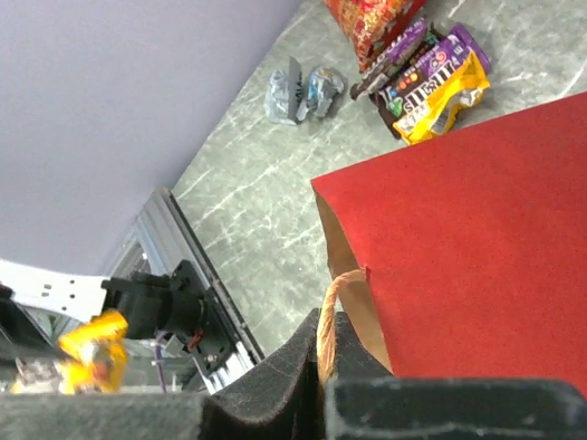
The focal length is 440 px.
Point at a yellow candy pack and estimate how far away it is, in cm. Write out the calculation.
Position in the image: (433, 117)
Edge pixels: (434, 90), (457, 115)
Apparent size = sqrt((457 - 434)^2 + (115 - 90)^2) = 34 px
True size ≈ 3.8 cm
Depth = focal length * true size / apparent size = 440 * 3.8 / 34 = 49.2 cm
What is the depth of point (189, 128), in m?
0.78
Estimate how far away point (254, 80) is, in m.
0.74
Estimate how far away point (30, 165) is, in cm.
67.8
